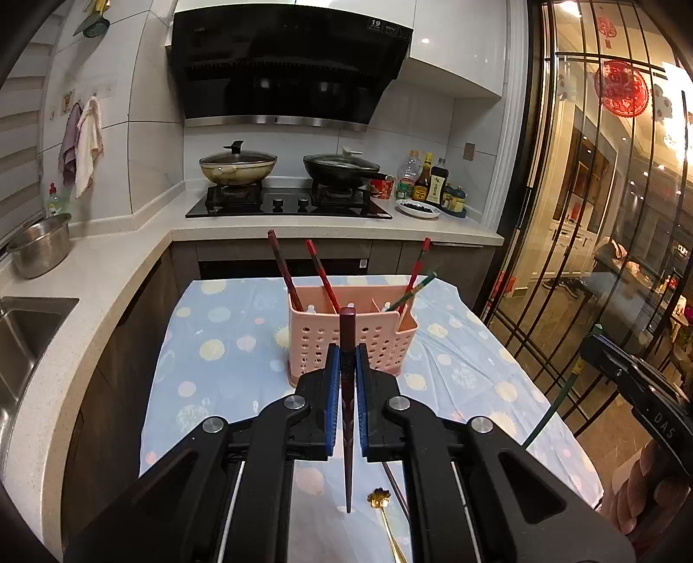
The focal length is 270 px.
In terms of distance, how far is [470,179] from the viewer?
1.224 meters

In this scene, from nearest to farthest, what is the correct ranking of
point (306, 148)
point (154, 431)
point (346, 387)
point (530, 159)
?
1. point (346, 387)
2. point (154, 431)
3. point (530, 159)
4. point (306, 148)

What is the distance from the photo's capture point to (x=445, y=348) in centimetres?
49.4

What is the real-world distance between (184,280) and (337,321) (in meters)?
0.726

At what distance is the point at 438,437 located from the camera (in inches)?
2.41

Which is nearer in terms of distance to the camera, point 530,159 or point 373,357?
point 373,357

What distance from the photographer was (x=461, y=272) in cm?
111.1

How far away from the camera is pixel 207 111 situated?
909 mm

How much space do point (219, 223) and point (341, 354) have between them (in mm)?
788

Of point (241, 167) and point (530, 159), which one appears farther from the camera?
point (530, 159)

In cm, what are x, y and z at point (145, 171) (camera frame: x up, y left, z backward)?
(38.1, 70.2, -67.1)

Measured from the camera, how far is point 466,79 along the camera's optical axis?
822 mm

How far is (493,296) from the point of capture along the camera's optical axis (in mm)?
1231

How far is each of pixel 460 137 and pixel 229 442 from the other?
5.291ft

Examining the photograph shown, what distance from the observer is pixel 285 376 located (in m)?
0.389

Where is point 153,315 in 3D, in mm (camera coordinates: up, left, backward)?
(-93, 523, -578)

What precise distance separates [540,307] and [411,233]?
683mm

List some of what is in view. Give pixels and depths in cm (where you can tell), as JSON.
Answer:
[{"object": "sink", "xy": [26, 329]}, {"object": "steel bowl", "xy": [39, 245]}, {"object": "pink perforated utensil basket", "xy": [316, 340], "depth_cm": 33.3}, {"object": "dark red chopstick", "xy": [347, 433]}, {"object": "gold flower-headed spoon", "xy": [380, 505], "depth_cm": 23.1}]
